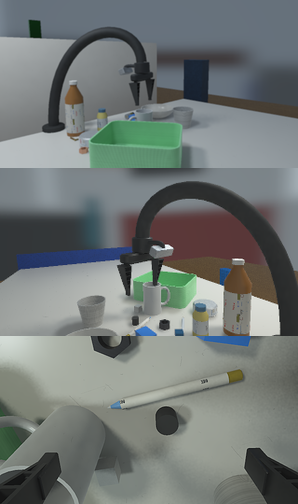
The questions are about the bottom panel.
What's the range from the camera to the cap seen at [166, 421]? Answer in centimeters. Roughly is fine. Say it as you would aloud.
twenty-three centimetres

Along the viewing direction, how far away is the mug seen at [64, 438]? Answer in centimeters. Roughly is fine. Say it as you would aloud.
nineteen centimetres

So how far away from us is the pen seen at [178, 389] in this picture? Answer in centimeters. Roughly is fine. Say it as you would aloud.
twenty-three centimetres

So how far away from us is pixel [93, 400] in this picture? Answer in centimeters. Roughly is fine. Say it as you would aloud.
twenty-five centimetres

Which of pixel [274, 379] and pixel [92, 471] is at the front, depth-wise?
pixel [92, 471]

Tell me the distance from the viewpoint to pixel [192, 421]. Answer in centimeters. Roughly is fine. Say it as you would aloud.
twenty-six centimetres

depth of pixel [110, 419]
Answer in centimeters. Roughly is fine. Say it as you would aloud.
twenty-six centimetres

